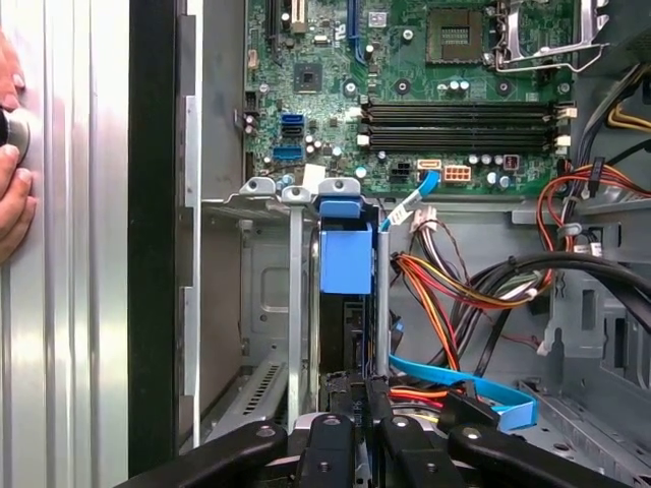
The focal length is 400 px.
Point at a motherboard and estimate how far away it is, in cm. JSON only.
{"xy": [380, 92], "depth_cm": 30.5}
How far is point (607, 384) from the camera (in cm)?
25.4
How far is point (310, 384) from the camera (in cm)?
17.9
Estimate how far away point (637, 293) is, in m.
0.21
